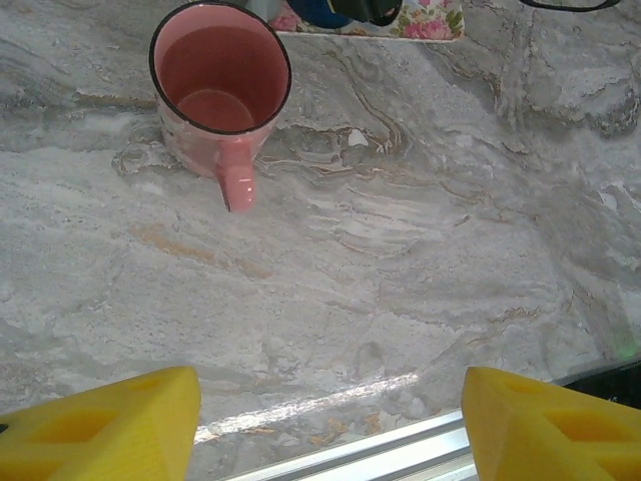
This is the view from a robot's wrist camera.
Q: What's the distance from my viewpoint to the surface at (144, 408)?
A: About 6.9 cm.
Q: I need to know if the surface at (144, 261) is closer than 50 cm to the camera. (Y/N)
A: Y.
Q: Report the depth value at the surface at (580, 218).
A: About 49.3 cm.
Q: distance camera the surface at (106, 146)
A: About 32.5 cm.
